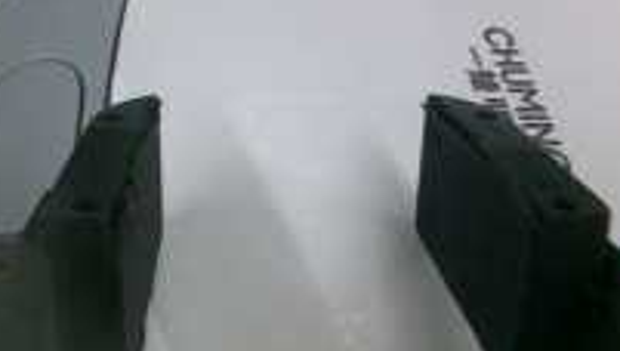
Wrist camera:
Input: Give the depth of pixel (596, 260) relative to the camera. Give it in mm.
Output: ~72 millimeters
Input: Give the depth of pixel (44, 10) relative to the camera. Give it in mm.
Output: ~144 millimeters
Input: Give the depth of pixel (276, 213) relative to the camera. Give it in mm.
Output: ~100 millimeters
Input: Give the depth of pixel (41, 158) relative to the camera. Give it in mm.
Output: ~120 millimeters
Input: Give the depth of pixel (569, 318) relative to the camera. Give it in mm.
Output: ~75 millimeters
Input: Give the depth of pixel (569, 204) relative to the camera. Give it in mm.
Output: ~72 millimeters
